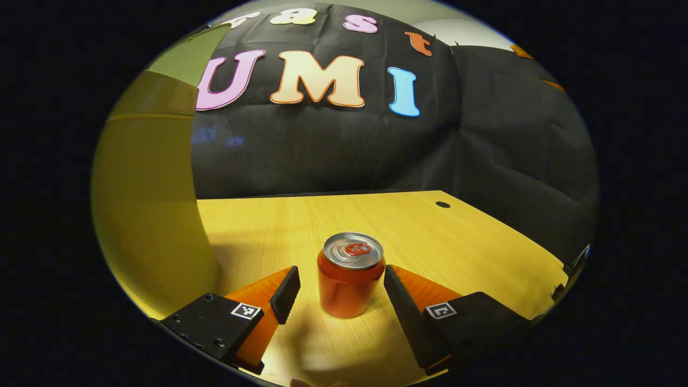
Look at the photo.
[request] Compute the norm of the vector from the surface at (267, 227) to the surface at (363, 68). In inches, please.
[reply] 27.5 inches
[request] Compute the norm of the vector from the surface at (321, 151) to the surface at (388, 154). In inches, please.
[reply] 10.7 inches
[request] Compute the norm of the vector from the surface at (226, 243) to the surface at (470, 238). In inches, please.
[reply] 21.1 inches
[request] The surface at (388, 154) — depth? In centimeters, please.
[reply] 64.9 centimeters
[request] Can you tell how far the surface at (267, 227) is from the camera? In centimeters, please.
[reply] 33.7 centimeters
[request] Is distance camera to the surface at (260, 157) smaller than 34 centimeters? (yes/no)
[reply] no
